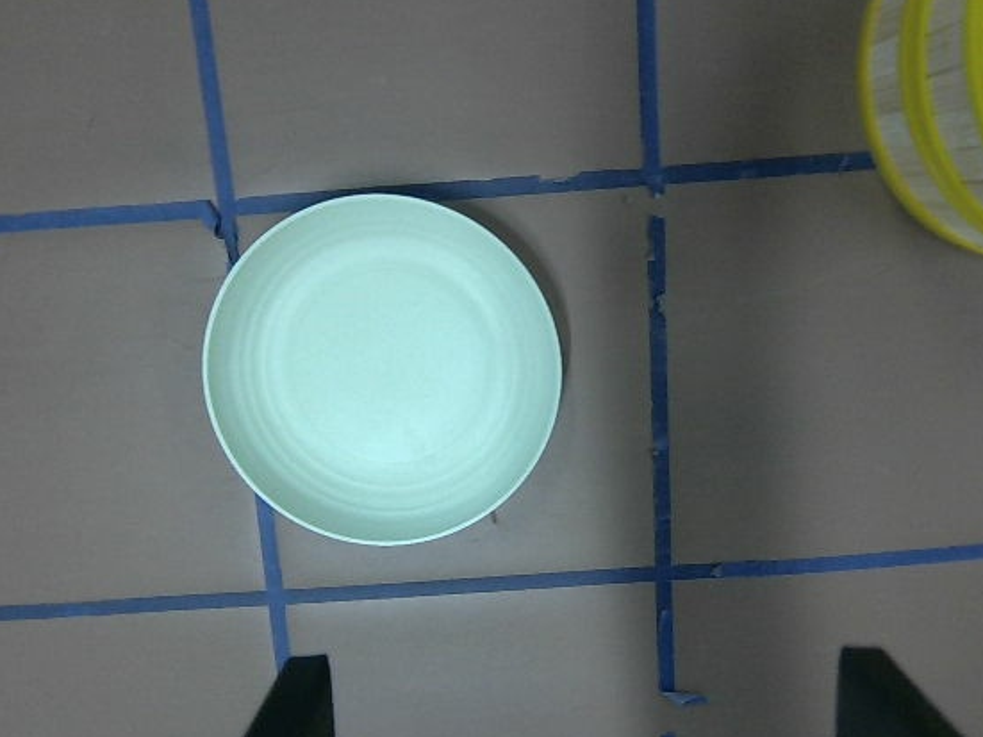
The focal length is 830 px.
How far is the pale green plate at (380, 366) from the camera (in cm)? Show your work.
True size ~ 20.0 cm
Opposite edges: (204, 369), (561, 369)
Apparent size = 561 - 204 = 357 px
Depth = focal length * true size / apparent size = 830 * 20.0 / 357 = 46.5 cm
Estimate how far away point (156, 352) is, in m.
0.485
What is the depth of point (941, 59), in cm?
35.3
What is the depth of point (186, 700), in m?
0.534
